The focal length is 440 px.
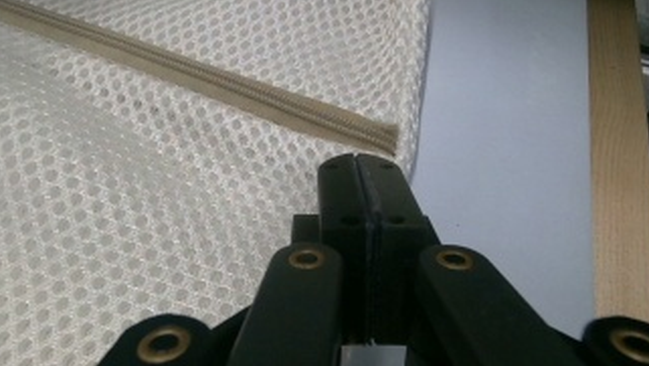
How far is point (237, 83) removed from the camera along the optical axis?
12.3 centimetres

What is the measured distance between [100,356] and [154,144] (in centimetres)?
5.2

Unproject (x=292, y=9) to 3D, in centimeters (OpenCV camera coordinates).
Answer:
(-1.1, -5.6, 14.6)

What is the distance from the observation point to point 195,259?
0.100 m

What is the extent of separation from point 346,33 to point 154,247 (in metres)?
0.089

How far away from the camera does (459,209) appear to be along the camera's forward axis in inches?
4.75

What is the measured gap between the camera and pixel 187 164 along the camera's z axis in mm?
110

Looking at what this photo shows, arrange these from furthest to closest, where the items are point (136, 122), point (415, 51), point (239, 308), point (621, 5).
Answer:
point (621, 5)
point (415, 51)
point (136, 122)
point (239, 308)

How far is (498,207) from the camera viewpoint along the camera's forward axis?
0.401 feet

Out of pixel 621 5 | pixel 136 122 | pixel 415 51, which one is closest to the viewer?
pixel 136 122

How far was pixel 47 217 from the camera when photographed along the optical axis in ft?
0.329

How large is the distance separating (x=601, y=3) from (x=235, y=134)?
6.92 inches

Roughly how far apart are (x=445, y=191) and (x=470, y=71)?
49 mm

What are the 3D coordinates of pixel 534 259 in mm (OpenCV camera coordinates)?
(56, 20, 115)

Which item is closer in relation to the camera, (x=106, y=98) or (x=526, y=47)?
(x=106, y=98)

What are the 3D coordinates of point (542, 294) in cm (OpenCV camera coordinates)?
(5.6, 2.8, 11.0)

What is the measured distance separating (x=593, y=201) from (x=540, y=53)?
0.182ft

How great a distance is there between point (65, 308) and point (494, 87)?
0.137 metres

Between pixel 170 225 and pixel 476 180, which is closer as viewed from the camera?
pixel 170 225

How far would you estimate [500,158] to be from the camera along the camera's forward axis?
131mm

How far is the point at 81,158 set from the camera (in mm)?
107

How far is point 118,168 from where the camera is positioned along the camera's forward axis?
10.8cm

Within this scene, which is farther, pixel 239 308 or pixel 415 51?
pixel 415 51
